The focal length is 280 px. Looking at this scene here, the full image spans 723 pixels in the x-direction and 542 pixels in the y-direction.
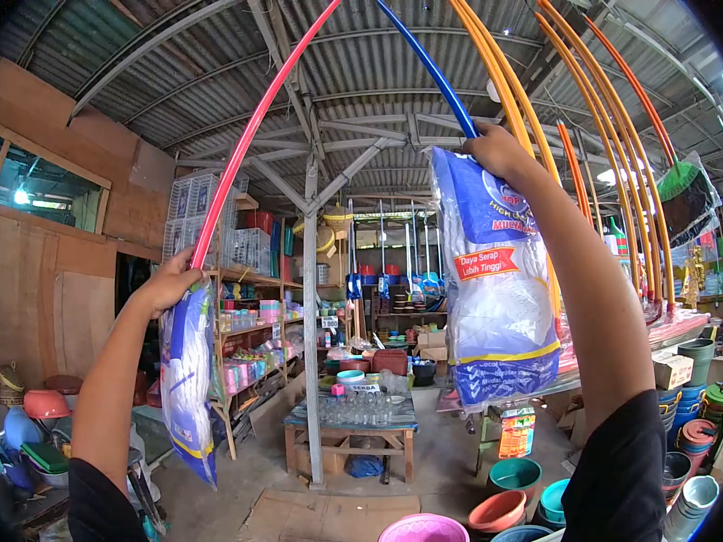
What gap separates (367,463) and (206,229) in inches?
95.10

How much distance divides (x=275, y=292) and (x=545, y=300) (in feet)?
13.293

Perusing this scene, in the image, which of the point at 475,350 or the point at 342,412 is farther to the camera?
the point at 342,412

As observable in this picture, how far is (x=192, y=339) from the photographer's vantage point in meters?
0.322

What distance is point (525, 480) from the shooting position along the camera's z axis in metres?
1.269

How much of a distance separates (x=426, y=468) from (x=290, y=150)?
10.487 feet

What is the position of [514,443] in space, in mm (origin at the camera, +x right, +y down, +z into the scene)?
(1117, 1237, 1497)

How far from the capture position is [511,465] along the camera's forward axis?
54.48 inches

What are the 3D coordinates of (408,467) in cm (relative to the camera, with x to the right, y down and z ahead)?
(39.8, 159.6, 184.0)

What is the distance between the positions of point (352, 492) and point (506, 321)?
2.244 metres

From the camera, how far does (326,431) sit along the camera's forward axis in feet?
6.567

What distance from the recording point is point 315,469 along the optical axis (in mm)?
1760

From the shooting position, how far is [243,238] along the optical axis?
2656 mm

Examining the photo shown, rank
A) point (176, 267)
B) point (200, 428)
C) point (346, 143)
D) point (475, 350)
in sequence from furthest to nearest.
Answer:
point (346, 143) → point (176, 267) → point (200, 428) → point (475, 350)

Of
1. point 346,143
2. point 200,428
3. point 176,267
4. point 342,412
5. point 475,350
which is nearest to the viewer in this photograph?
point 475,350

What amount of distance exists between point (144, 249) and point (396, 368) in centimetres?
284.5

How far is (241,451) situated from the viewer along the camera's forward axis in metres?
2.068

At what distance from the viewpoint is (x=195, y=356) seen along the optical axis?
322 millimetres

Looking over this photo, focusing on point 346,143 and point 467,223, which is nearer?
point 467,223

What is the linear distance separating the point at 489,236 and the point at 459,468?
8.408ft

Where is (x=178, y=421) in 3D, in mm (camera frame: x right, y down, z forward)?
(-264, 219, 296)

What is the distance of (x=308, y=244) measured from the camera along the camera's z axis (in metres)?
1.996

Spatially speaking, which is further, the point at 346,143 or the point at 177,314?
the point at 346,143
